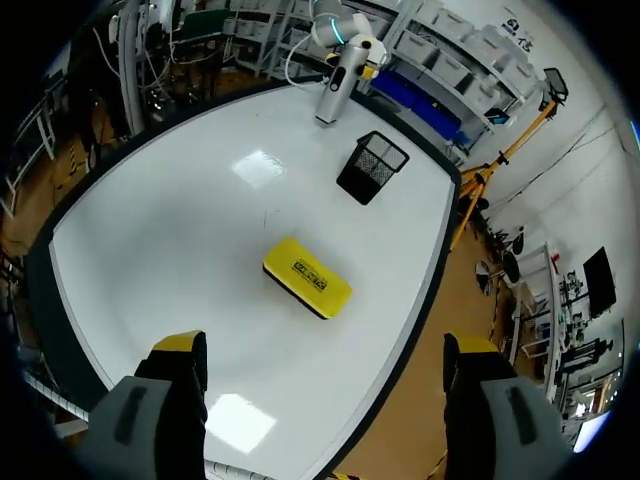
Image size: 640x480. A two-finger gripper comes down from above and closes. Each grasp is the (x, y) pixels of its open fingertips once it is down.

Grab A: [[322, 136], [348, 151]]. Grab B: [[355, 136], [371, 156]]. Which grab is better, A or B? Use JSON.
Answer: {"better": "B", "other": "finger_hits_object"}

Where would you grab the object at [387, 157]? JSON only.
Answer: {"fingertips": [[346, 151], [388, 187]]}

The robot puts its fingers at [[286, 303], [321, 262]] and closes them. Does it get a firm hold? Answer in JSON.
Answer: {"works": true}

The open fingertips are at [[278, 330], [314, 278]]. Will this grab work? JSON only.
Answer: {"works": false, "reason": "finger_hits_object"}

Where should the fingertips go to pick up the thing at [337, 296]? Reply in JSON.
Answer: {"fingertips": [[308, 323], [337, 272]]}

